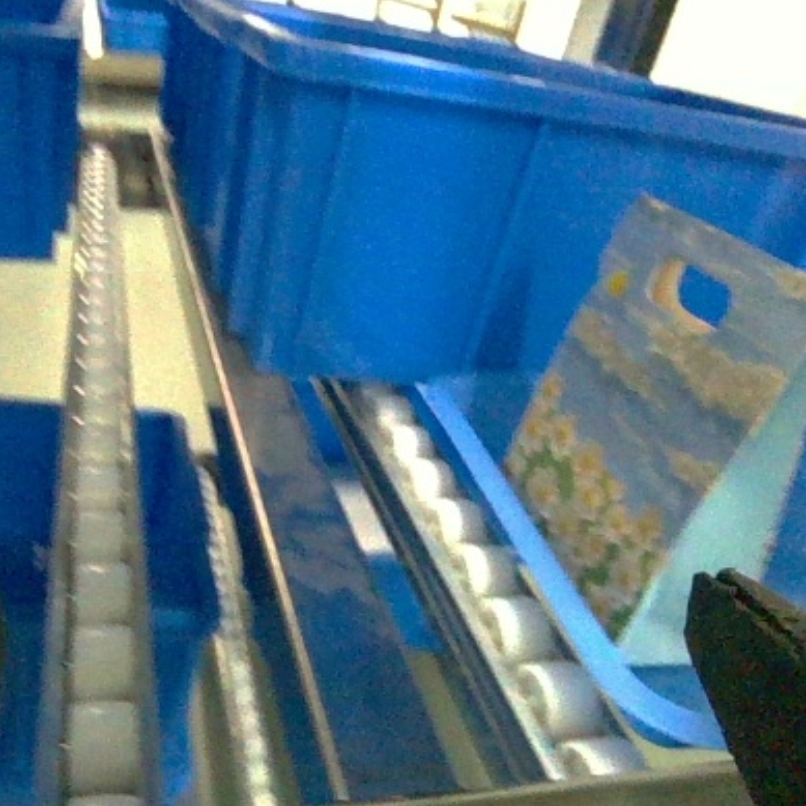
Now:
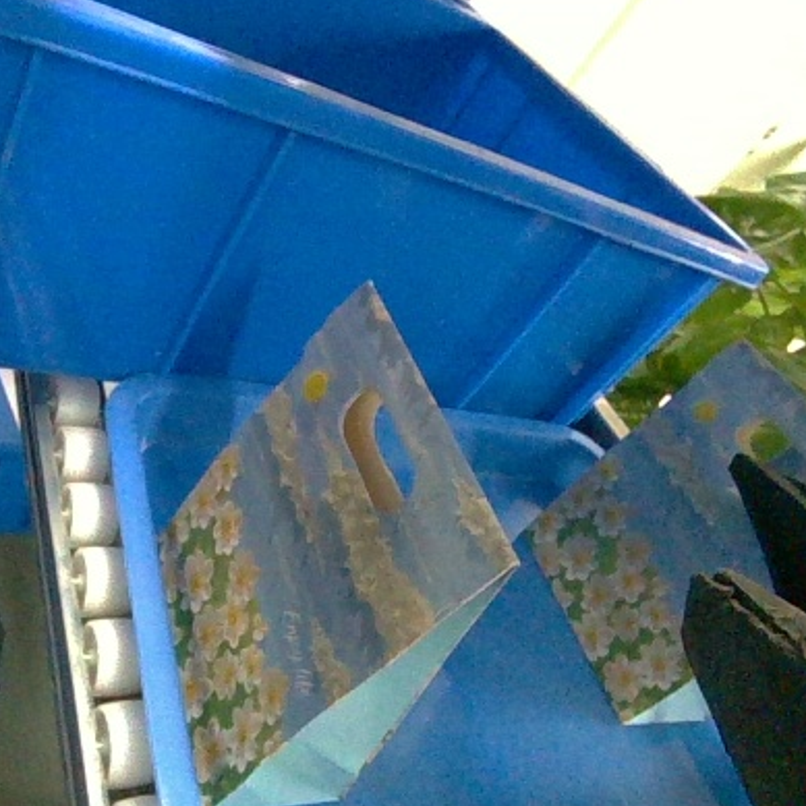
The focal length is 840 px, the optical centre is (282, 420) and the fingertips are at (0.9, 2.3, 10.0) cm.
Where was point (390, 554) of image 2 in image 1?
[726, 355]
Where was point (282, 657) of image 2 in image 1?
[646, 495]
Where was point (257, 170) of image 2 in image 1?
[522, 164]
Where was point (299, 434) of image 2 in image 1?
[612, 321]
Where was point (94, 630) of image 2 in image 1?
[461, 555]
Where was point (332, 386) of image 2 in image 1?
[632, 274]
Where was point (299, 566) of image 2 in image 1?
[640, 421]
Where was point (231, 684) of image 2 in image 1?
[600, 550]
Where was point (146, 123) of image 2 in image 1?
[431, 138]
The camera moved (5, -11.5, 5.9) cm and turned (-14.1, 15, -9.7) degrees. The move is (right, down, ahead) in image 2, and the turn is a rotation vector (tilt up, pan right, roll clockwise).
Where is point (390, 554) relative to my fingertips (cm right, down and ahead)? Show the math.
In image 1: (726, 355)
Lens distortion: small
Without the rotation = (726, 355) rotated by (14.1, -15, 9.7) degrees = (506, 211)
Parallax in y = 211 - 554 = -343 px
Pixels from centre = 211 - 420 = -209 px
Depth = (focal length · move down - pixels from centre · move ahead) / parallax = (840 · (-11.5) - (-209) · 5.9) / (-343) = (-9660 - (-1233.1)) / (-343) = -8426.9 / (-343) = 24.6 cm
Right of the camera = (x - centre x) · depth / focal length = (390 - 282) · 24.6 / 840 = 3.2 cm
Down from the camera = (y - centre y) · depth / focal length = (554 - 420) · 24.6 / 840 = 3.9 cm
From the fingertips = (right, down, depth) - fingertips = (3.2, 3.9, 24.6) - (0.9, 2.3, 10.0) = (2.3, 1.6, 14.6) cm
Between the fingers? no
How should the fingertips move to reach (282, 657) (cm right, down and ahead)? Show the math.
In image 1: (646, 495)
Lens distortion: small
Without the rotation = (646, 495) rotated by (14.1, -15, 9.7) degrees = (407, 327)
Parallax in y = 327 - 657 = -330 px
Pixels from centre = 327 - 420 = -93 px
Depth = (focal length · move down - pixels from centre · move ahead) / parallax = (840 · (-11.5) - (-93) · 5.9) / (-330) = (-9660 - (-548.7)) / (-330) = -9111.3 / (-330) = 27.6 cm
Right of the camera = (x - centre x) · depth / focal length = (282 - 282) · 27.6 / 840 = 0.0 cm
Down from the camera = (y - centre y) · depth / focal length = (657 - 420) · 27.6 / 840 = 7.8 cm
From the fingertips = (right, down, depth) - fingertips = (0.0, 7.8, 27.6) - (0.9, 2.3, 10.0) = (-0.9, 5.5, 17.6) cm
Between the fingers? no
